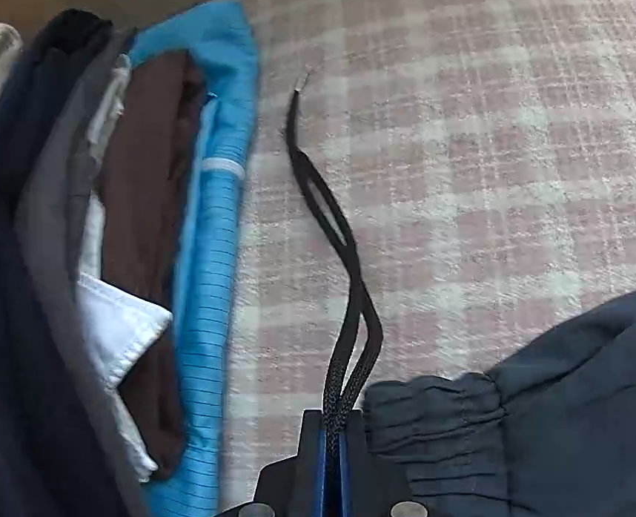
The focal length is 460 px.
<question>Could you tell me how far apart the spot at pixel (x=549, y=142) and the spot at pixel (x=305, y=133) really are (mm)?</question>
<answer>around 125mm</answer>
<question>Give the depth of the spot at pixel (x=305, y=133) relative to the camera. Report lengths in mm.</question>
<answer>around 241mm</answer>
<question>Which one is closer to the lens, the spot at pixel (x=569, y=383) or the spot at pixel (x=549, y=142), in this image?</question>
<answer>the spot at pixel (x=569, y=383)</answer>
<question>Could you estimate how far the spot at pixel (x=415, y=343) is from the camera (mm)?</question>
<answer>around 185mm</answer>
